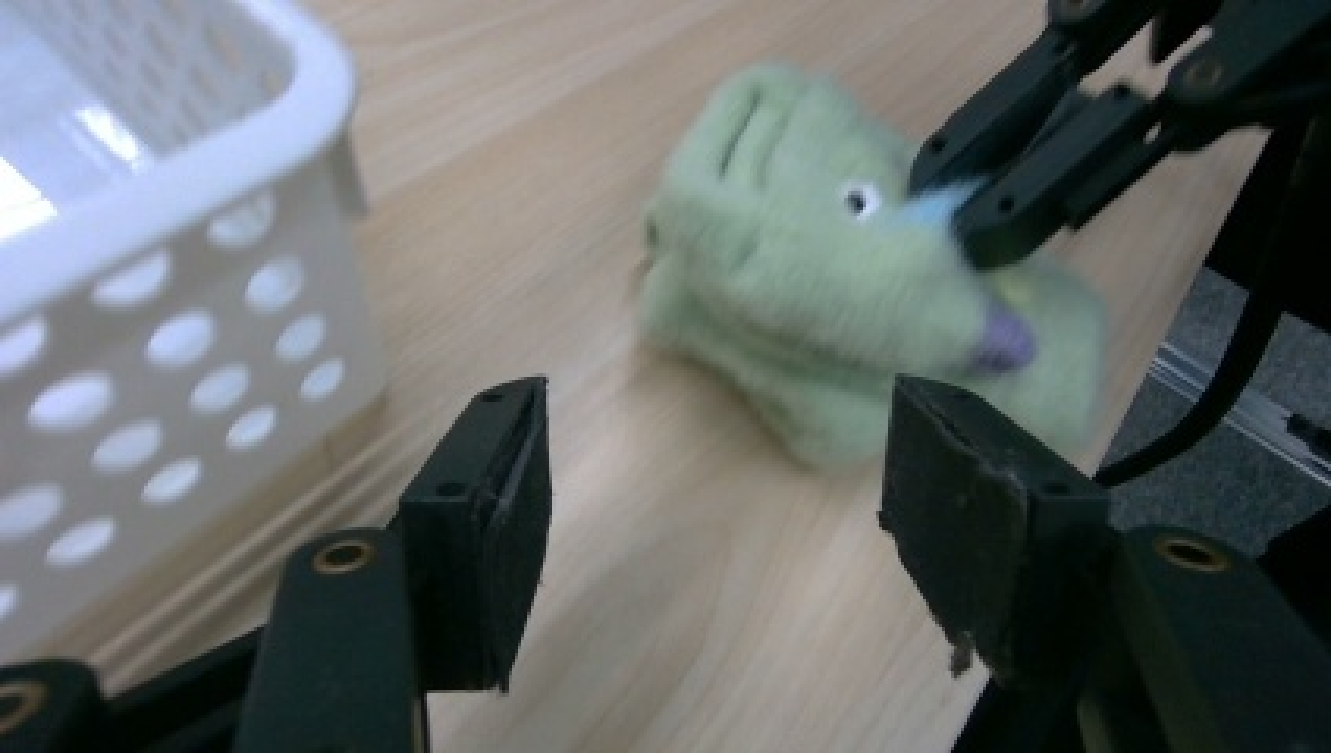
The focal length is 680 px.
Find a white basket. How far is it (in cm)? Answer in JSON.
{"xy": [193, 365], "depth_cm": 10.3}
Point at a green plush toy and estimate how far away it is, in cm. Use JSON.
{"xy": [814, 290], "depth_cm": 12.8}
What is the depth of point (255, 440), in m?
0.128
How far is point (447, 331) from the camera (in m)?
0.168
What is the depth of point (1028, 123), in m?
0.138
